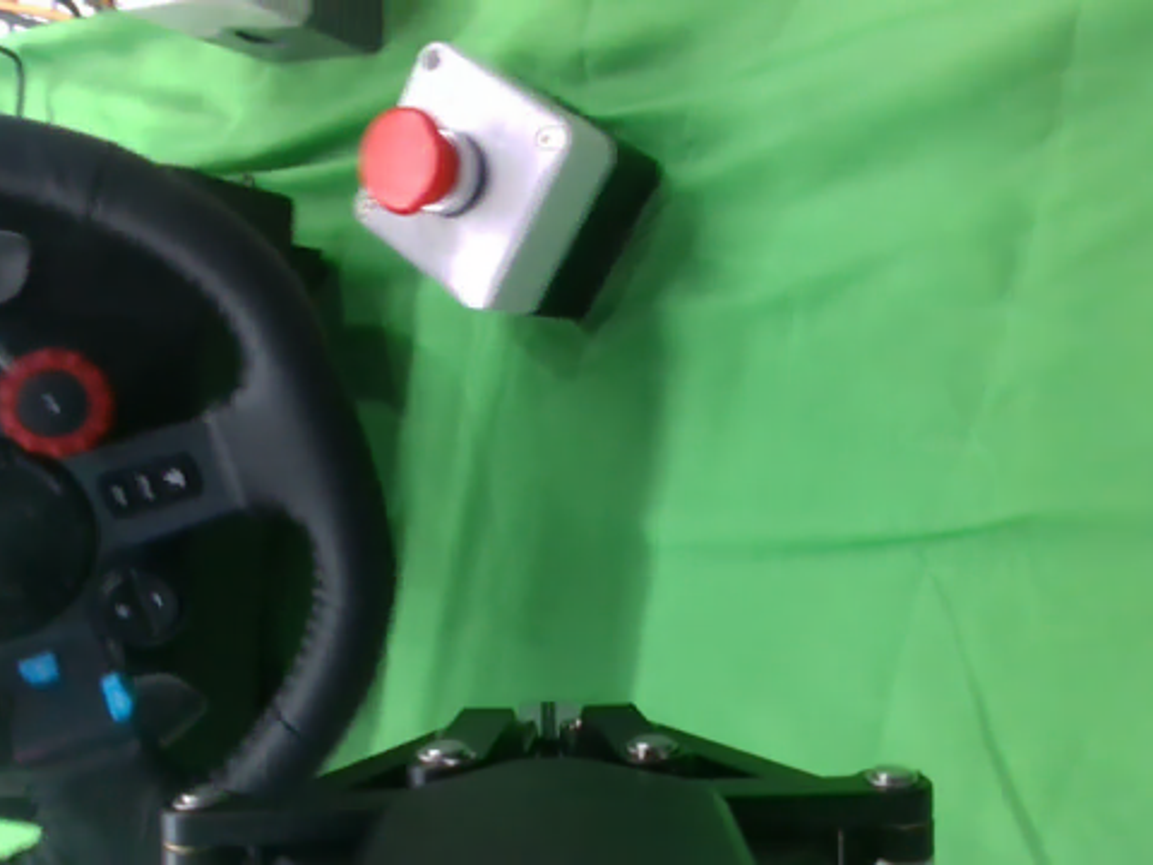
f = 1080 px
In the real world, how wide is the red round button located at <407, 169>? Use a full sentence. The width of the red round button located at <407, 169> is 3.5 cm.
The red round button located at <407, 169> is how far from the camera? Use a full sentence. The camera sees the red round button located at <407, 169> at a depth of 35.1 cm.
